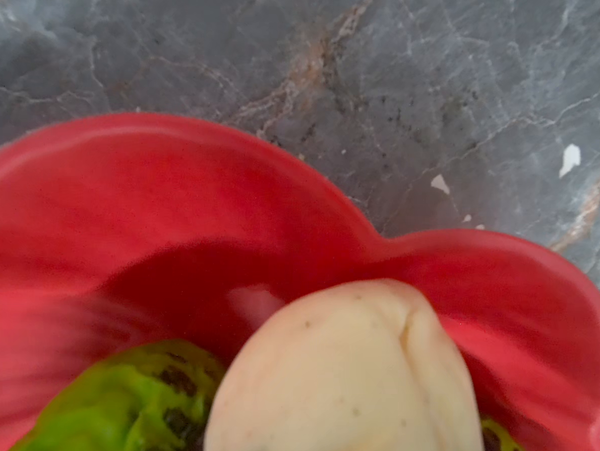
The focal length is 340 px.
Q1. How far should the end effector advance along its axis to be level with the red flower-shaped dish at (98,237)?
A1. 1 cm.

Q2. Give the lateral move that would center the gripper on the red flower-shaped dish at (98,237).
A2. Left: 6 cm.

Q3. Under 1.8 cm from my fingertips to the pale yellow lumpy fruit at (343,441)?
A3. No.

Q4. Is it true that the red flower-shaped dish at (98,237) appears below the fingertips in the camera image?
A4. No.

